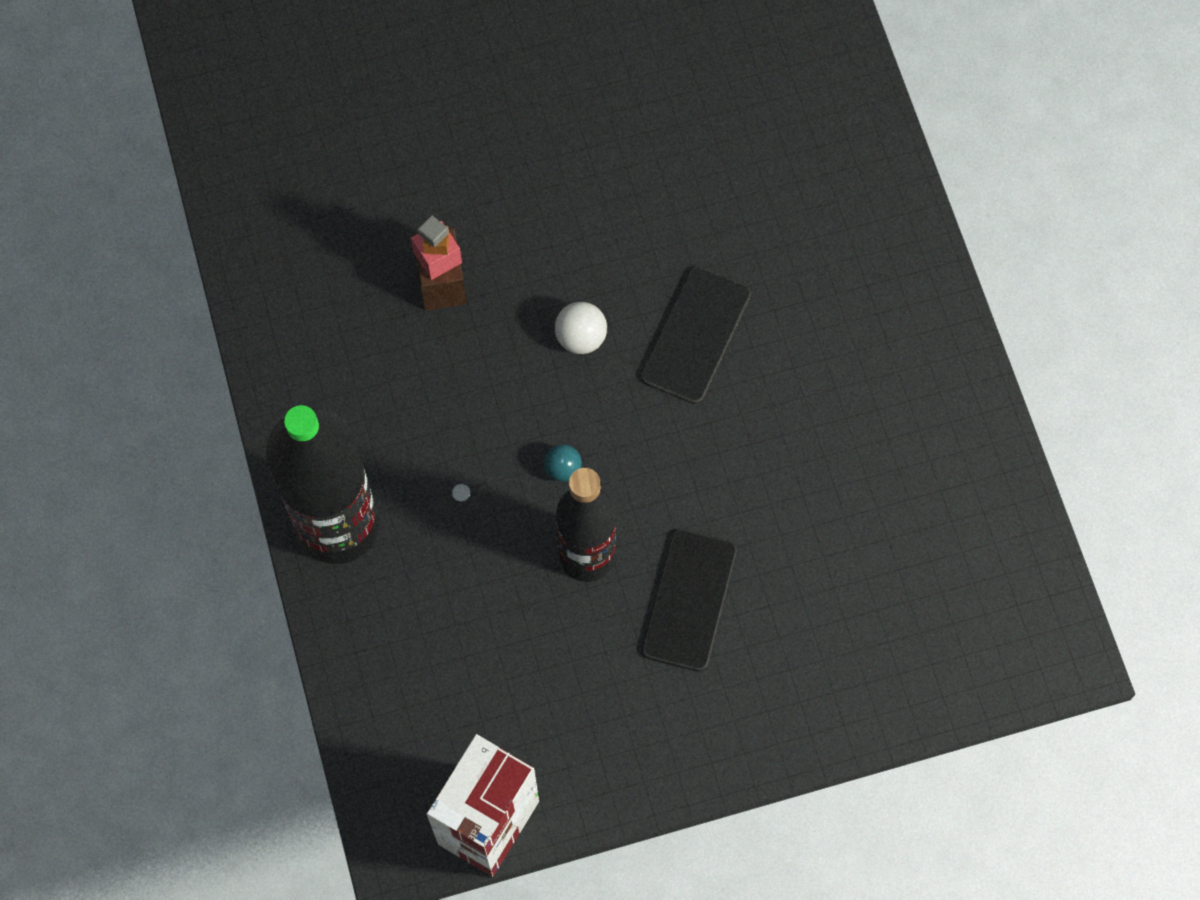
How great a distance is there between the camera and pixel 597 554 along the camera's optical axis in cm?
236.2

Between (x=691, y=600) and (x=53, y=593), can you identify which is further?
(x=53, y=593)

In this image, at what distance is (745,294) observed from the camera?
254.9 cm

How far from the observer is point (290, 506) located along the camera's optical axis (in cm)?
230.7

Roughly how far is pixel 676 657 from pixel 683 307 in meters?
0.398

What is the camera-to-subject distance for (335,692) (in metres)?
2.404

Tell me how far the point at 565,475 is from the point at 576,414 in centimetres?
8.7

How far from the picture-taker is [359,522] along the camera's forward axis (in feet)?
7.781

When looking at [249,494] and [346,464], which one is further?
[249,494]

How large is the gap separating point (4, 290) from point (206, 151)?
727 mm

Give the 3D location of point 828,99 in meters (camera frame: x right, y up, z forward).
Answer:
(0.261, 0.401, 2.642)

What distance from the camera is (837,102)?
2.641 m

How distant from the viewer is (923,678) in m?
2.405

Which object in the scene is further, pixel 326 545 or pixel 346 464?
pixel 326 545

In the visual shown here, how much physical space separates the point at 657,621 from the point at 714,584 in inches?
2.86

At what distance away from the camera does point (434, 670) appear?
2411mm

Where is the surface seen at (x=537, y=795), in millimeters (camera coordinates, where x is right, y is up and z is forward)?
(-63, -349, 2331)
